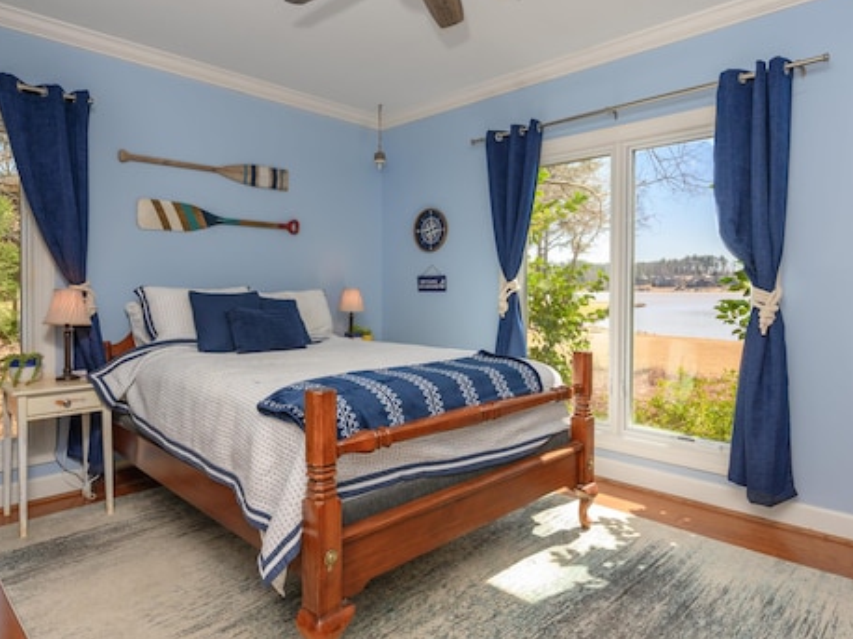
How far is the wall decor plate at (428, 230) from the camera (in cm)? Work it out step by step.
Edge pixels: (430, 207), (430, 252)
True span: about 37.1 cm
Span in the image = 252 - 207 = 45 px
Focal length: about 560 px
Distance from the camera = focal length * true span / span in the image = 560 * 37.1 / 45 = 461.7 cm
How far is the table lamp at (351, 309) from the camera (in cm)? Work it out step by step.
Edge pixels: (351, 287), (351, 337)
True span: about 40.3 cm
Span in the image = 337 - 287 = 50 px
Distance from the camera = focal length * true span / span in the image = 560 * 40.3 / 50 = 451.4 cm
